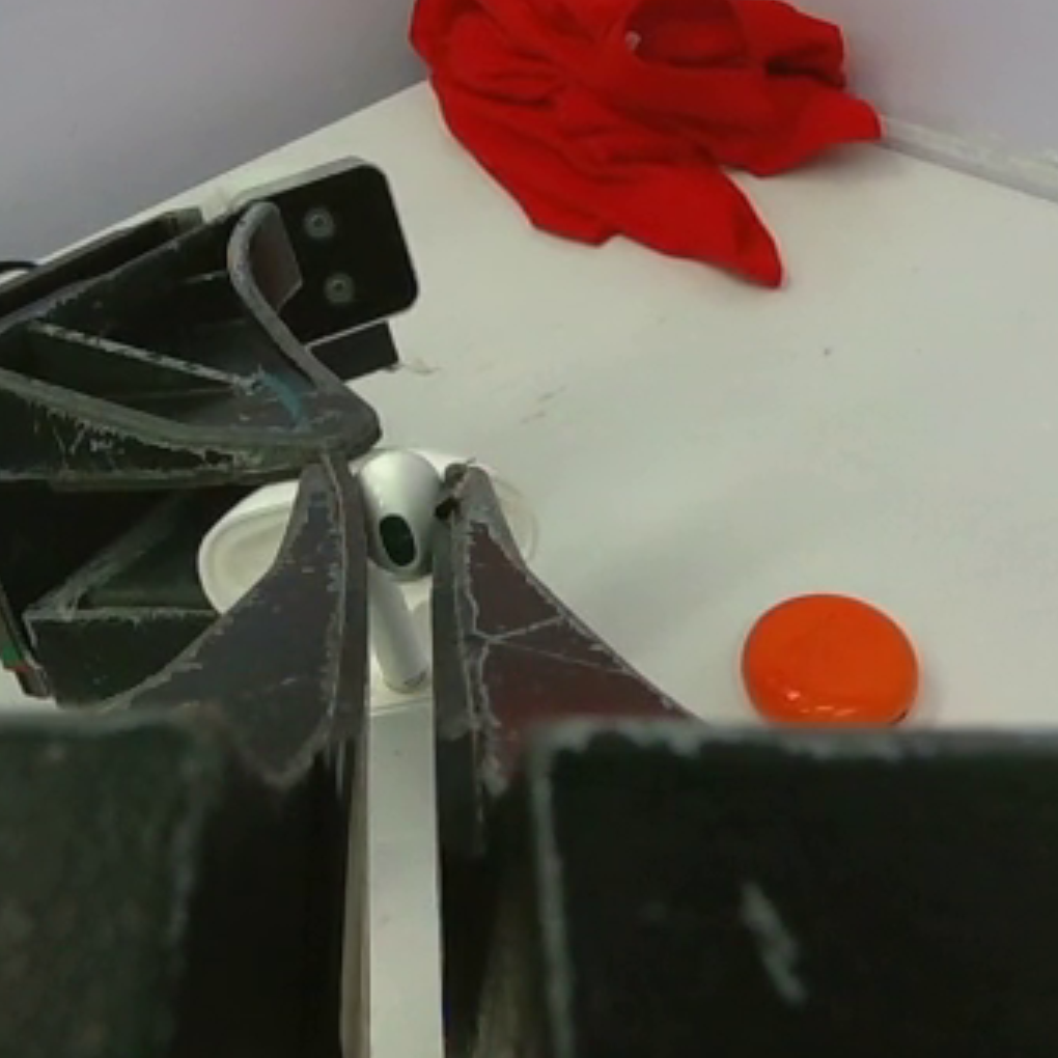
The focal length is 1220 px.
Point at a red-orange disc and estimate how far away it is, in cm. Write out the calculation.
Location: (832, 661)
Endpoints: (742, 659), (916, 659)
Apparent size = 916 - 742 = 174 px
Real size ≈ 4.8 cm
Depth = focal length * real size / apparent size = 1220 * 4.8 / 174 = 33.7 cm
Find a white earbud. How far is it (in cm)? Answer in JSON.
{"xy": [396, 480], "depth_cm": 13.4}
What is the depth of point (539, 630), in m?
0.093
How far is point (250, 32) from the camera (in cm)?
77.2
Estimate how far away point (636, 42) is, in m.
0.590
